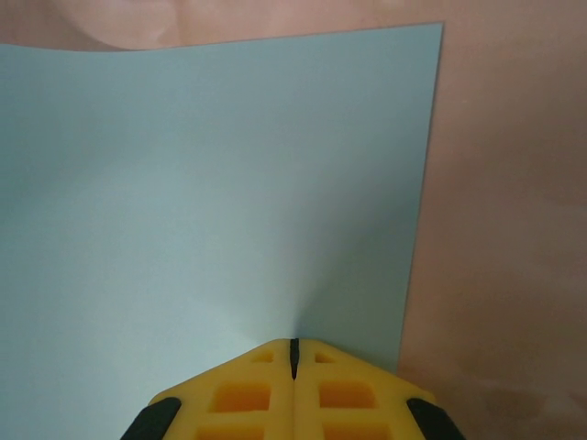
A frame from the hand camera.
**How far does the camera sit from the thin turquoise-blue paper sheet @ (212, 184), in mm? A rough figure will do. Format: JSON**
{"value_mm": 97}

**how far away is the thin turquoise-blue paper sheet @ (212, 184) from the point at (405, 304)
(Unit: mm) A rough figure will do. Format: JSON**
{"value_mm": 57}

**Which is more close to camera, the point at (121, 340) or the point at (244, 85)? Format: JSON**
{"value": "point at (244, 85)"}

